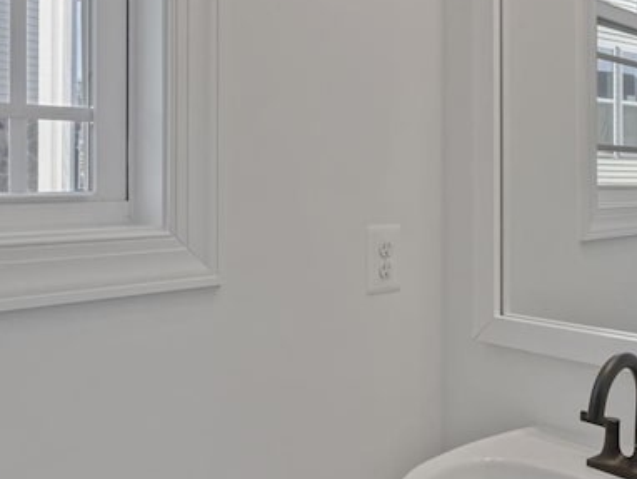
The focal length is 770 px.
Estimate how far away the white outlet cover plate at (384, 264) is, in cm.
143.8
